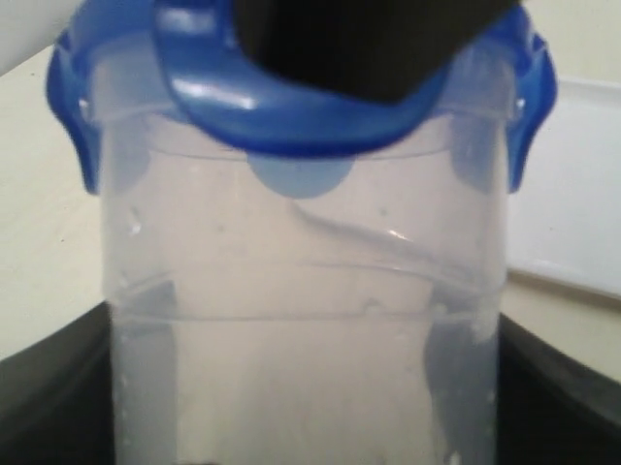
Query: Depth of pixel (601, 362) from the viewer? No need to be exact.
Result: roughly 20 cm
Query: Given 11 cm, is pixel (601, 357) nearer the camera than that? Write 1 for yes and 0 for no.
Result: 0
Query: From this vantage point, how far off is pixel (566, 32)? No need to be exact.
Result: roughly 42 cm
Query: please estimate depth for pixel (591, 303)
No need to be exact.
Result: roughly 22 cm
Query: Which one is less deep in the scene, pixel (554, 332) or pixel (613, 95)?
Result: pixel (554, 332)
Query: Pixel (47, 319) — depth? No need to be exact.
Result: roughly 23 cm
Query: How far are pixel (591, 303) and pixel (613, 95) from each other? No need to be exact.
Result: roughly 19 cm
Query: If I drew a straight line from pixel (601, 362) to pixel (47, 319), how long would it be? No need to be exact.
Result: roughly 24 cm
